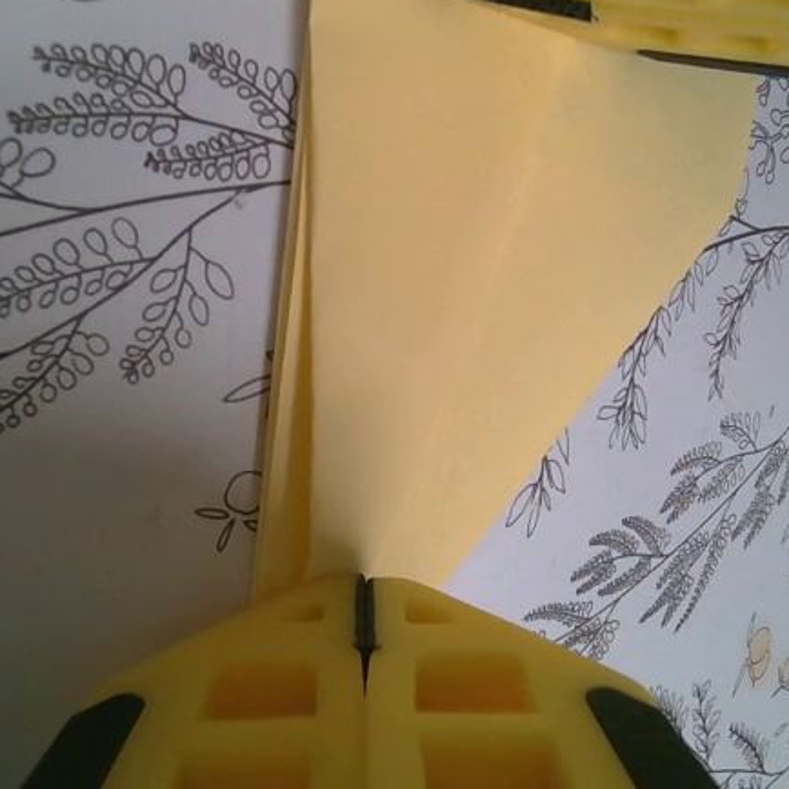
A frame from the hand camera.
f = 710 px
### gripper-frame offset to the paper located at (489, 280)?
You'd move 1.9 cm to the right, 3.6 cm up and 2.9 cm forward.

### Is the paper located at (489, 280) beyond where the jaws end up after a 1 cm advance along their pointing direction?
Yep

